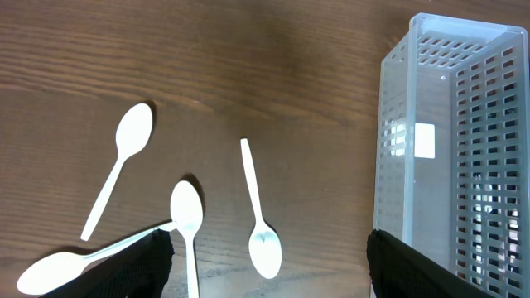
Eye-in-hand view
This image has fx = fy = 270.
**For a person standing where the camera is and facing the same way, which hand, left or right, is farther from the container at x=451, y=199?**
left

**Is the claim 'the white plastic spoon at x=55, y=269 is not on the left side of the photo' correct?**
no

